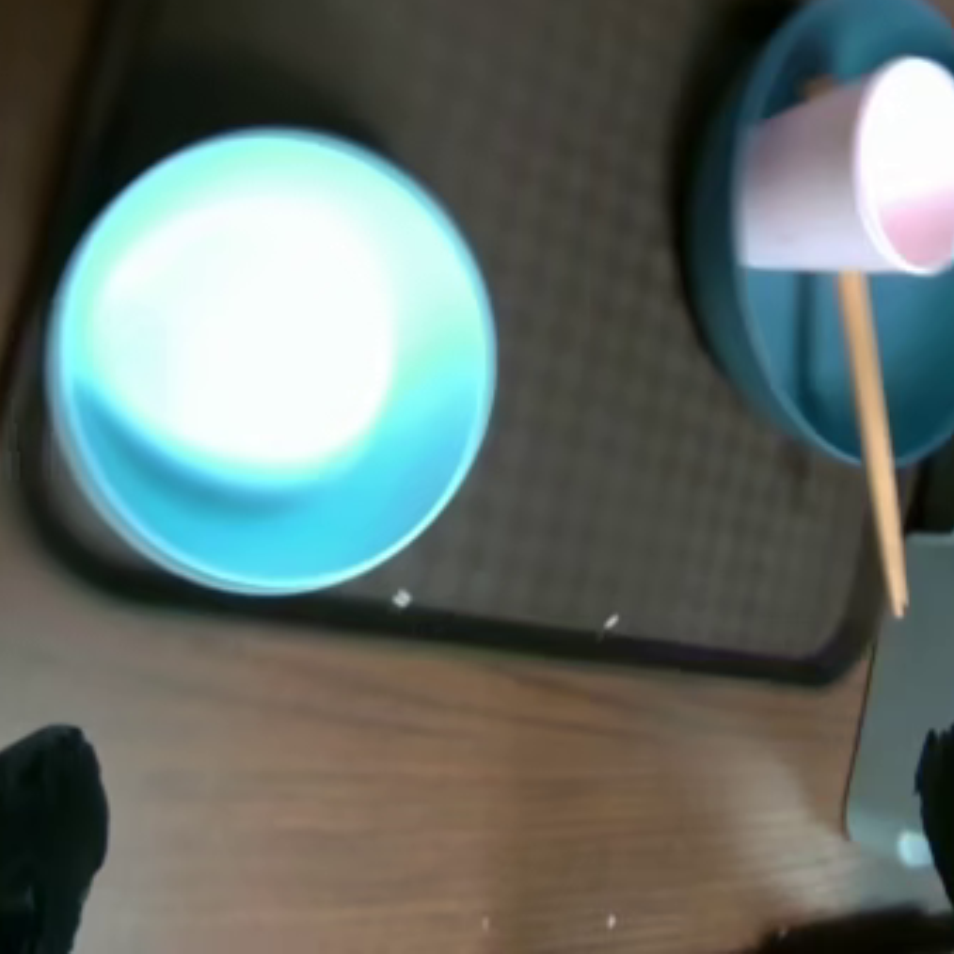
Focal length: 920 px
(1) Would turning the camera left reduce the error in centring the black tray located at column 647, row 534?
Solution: no
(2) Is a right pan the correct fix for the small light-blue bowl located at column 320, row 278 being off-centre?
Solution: no
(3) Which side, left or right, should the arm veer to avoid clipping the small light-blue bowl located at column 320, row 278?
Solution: right
